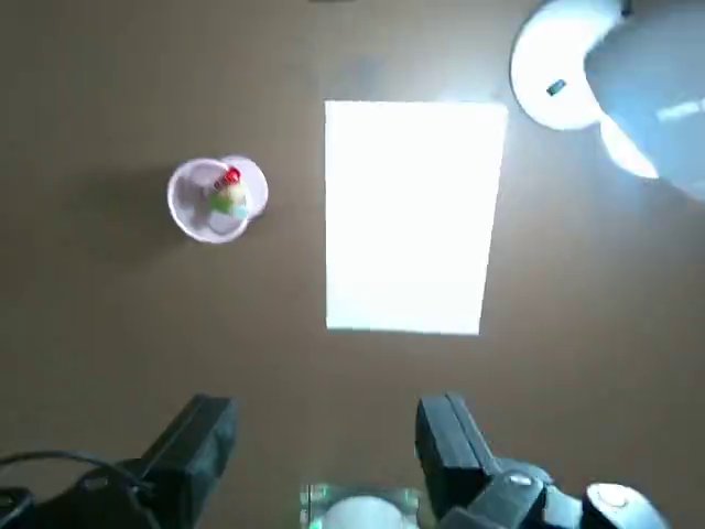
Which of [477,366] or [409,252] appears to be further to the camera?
[477,366]

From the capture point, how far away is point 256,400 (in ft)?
2.13

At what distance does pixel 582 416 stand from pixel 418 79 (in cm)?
53.4

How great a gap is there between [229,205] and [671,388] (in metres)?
0.66

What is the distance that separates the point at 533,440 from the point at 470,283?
0.931 ft

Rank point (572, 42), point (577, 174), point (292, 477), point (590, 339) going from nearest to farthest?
1. point (572, 42)
2. point (577, 174)
3. point (590, 339)
4. point (292, 477)

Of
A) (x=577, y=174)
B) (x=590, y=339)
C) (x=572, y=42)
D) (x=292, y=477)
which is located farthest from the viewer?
(x=292, y=477)

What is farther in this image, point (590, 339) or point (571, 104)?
point (590, 339)

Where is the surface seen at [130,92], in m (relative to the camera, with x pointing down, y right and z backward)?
(-0.215, -0.273, -0.513)

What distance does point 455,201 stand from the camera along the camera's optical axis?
537 millimetres

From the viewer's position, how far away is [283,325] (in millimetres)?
607

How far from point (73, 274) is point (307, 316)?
33.6 cm

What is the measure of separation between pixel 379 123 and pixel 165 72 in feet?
0.86

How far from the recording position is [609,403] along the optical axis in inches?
24.64

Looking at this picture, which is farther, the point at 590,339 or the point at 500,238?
the point at 590,339

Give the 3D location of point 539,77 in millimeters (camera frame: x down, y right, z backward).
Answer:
(-220, 210, -485)

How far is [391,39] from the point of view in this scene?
481 mm

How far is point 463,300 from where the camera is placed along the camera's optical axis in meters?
0.58

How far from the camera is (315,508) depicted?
0.72 meters

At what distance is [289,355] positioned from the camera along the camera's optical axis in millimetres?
622

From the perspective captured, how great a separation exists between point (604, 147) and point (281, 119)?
1.279 ft

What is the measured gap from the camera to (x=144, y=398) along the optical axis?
25.97 inches

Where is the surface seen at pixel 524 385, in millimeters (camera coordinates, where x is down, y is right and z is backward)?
(170, 248, -622)
